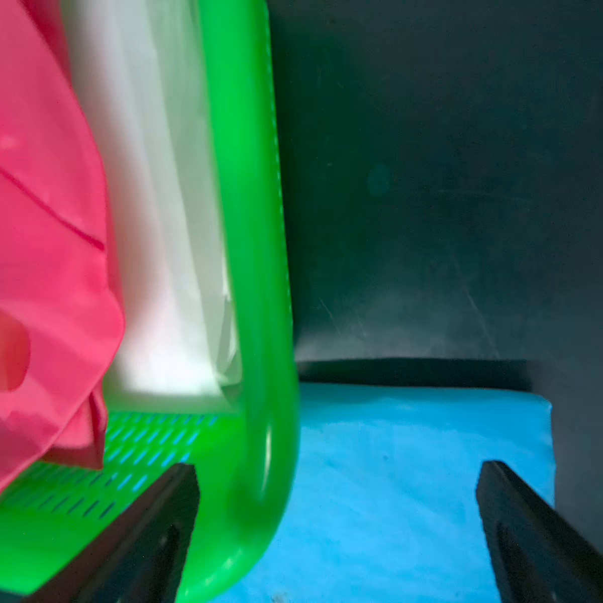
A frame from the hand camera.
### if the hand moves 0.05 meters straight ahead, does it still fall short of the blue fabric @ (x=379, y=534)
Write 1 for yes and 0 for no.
0

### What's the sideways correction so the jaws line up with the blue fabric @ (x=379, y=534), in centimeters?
2.3 centimeters right.

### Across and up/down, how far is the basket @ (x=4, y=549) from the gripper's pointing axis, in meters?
0.138 meters left; 0.063 meters down.

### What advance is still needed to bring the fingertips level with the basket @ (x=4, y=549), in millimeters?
~19 millimeters.

